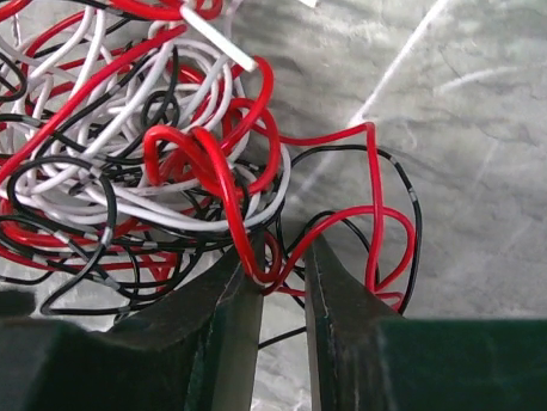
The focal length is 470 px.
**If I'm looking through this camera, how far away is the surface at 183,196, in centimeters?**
14.1 centimeters

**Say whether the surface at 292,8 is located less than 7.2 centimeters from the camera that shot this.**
No

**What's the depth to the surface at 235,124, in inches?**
5.0 inches

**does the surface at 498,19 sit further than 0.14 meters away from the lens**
No

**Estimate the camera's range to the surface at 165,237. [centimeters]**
14.0 centimeters

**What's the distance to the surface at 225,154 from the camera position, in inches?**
4.8 inches

